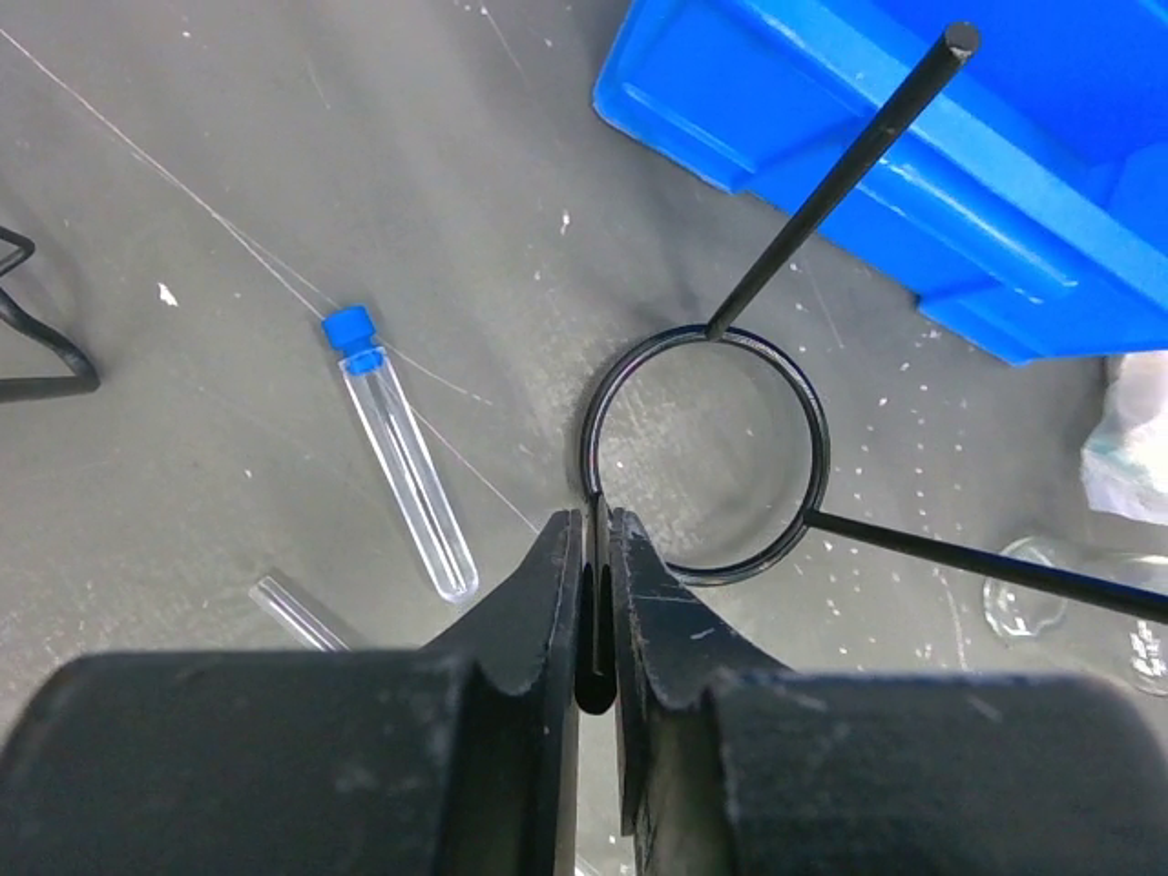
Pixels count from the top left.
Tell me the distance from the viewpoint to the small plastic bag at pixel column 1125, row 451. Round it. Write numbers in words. Twenty-seven centimetres
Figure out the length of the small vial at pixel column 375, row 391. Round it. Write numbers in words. Nine centimetres
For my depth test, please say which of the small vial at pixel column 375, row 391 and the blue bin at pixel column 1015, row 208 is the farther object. The small vial
